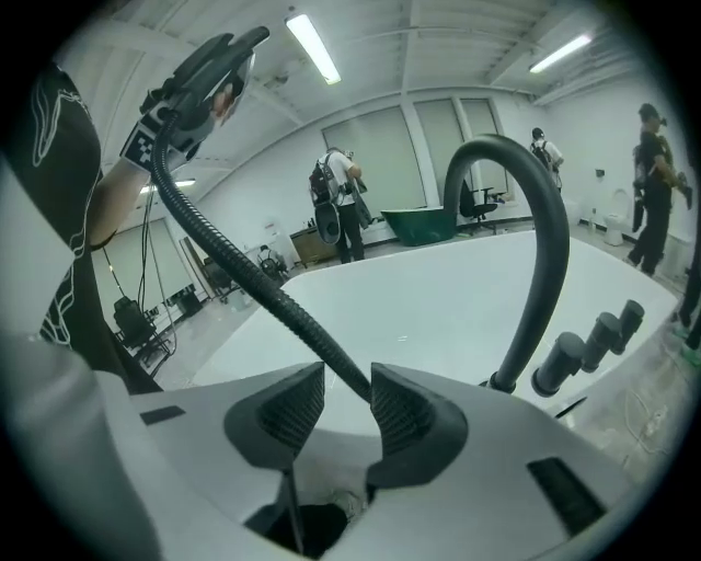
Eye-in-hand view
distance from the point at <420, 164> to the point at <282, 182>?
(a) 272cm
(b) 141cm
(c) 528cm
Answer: (a) 272cm
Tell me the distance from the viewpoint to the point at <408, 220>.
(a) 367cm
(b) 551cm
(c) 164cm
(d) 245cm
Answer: (d) 245cm
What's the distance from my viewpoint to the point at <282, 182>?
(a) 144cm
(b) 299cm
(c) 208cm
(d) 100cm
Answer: (b) 299cm
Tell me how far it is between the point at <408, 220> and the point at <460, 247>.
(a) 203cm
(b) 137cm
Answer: (a) 203cm
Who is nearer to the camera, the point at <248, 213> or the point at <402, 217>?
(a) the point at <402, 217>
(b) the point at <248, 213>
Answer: (a) the point at <402, 217>
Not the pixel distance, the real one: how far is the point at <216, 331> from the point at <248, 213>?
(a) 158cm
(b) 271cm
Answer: (b) 271cm
